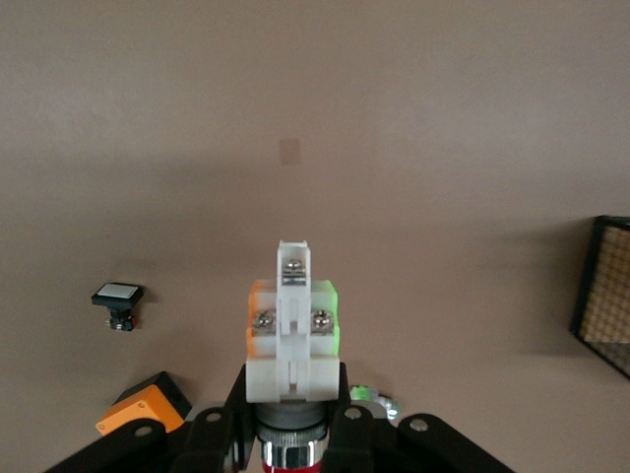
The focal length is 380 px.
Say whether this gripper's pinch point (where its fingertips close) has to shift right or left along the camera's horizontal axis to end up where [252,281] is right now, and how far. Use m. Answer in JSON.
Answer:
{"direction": "left", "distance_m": 0.073}

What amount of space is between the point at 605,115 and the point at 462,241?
20.5cm

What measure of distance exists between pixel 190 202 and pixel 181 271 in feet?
0.30

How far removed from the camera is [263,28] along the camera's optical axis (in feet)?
1.33

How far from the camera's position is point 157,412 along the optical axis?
47.4 centimetres

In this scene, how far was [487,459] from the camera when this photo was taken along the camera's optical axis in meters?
0.09

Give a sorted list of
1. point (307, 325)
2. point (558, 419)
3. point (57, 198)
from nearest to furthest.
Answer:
point (307, 325), point (57, 198), point (558, 419)

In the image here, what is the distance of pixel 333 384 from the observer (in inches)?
4.89

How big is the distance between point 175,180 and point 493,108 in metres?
0.37

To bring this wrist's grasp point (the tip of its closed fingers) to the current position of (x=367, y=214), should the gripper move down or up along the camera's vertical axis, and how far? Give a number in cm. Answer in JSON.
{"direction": "up", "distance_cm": 9.4}

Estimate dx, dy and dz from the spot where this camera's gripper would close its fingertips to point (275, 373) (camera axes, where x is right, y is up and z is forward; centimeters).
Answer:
(-0.3, 2.1, -4.5)

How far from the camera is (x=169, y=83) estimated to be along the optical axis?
16.68 inches

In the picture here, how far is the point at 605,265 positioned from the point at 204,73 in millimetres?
507

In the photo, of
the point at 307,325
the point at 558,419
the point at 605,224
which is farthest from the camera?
the point at 558,419

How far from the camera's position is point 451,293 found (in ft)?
1.57

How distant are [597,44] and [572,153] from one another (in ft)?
0.36

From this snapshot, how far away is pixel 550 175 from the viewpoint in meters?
0.44

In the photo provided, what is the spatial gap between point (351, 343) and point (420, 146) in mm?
262

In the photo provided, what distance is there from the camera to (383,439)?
111 millimetres

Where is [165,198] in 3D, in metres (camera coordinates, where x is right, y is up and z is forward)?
(-0.184, 0.051, 0.459)

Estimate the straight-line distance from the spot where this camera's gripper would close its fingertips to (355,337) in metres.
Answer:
0.35

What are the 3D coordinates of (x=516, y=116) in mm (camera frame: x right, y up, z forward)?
(220, 138, 421)

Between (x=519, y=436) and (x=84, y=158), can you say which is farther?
(x=519, y=436)

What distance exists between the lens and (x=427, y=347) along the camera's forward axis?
0.50 meters

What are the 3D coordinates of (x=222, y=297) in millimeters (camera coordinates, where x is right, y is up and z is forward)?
(-123, -72, 492)

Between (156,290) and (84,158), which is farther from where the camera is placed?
(156,290)

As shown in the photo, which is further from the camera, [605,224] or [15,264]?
[15,264]
